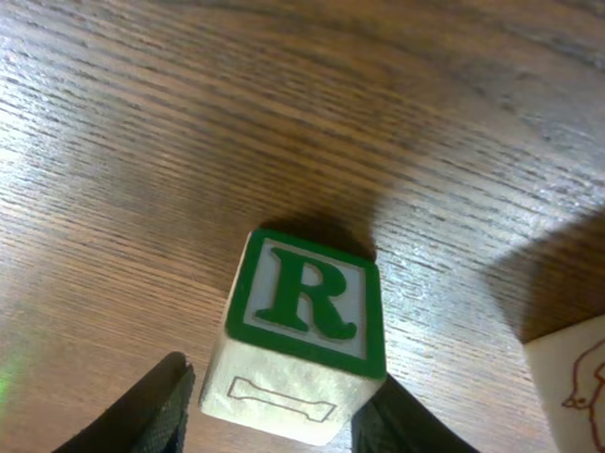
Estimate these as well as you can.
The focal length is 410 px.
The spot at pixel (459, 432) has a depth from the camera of 14.0 centimeters.
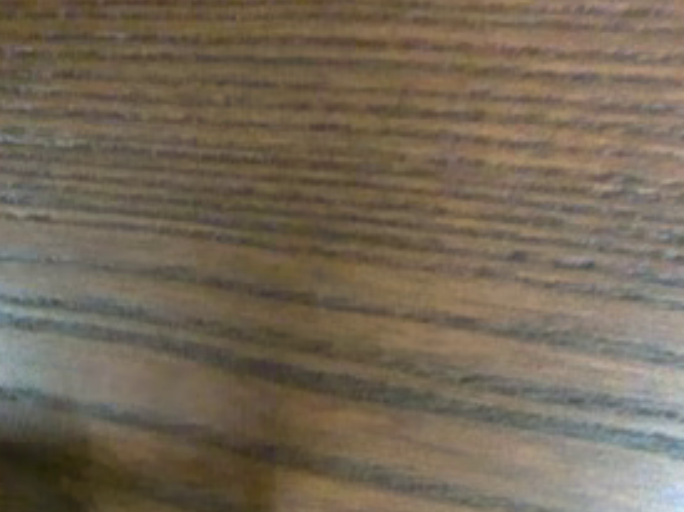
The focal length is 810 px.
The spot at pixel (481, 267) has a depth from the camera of 9.7 centimeters.
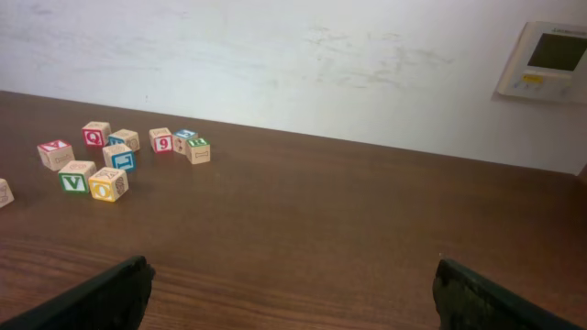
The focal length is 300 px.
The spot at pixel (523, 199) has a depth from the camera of 51.0 centimeters.
